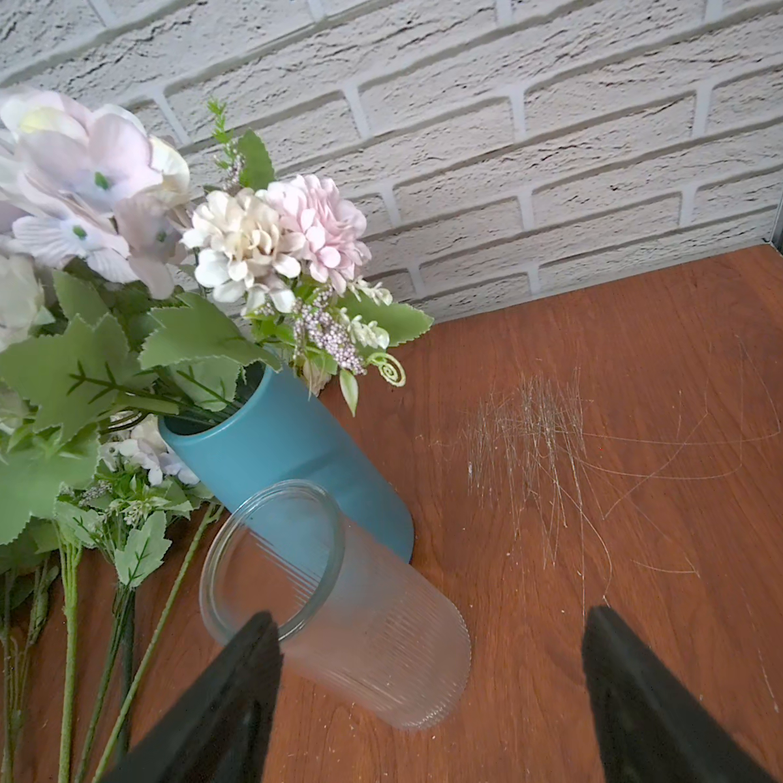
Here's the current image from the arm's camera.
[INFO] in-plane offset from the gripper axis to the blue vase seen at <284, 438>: Left: 0.078 m; down: 0.049 m.
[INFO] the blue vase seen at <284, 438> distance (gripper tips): 0.171 m.
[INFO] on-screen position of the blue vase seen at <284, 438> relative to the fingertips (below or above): Above.
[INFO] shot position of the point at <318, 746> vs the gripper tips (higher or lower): Lower.
